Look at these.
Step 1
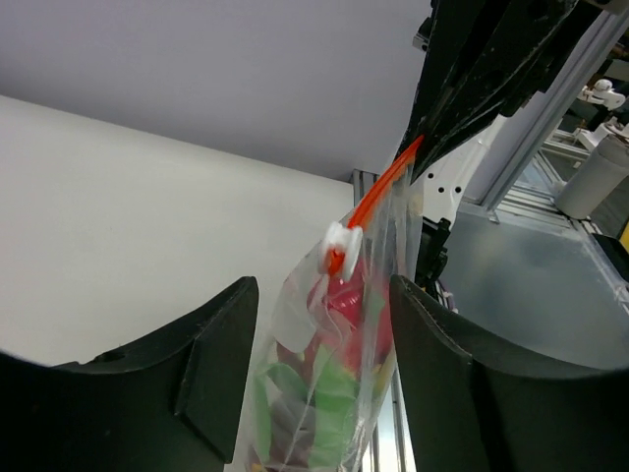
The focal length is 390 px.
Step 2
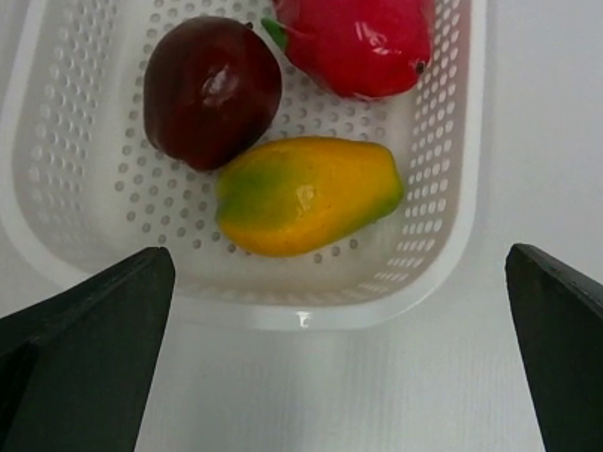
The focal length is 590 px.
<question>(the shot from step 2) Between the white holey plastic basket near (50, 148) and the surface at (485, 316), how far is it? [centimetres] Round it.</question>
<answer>About 28 centimetres</answer>
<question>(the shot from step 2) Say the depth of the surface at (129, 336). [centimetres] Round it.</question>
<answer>About 13 centimetres</answer>
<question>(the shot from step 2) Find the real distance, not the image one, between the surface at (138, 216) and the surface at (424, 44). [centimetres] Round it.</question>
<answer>About 20 centimetres</answer>
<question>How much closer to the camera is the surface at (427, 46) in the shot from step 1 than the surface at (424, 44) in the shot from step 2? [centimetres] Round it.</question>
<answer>8 centimetres</answer>
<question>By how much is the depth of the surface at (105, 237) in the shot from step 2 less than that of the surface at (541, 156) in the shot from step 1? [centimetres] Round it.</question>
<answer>76 centimetres</answer>
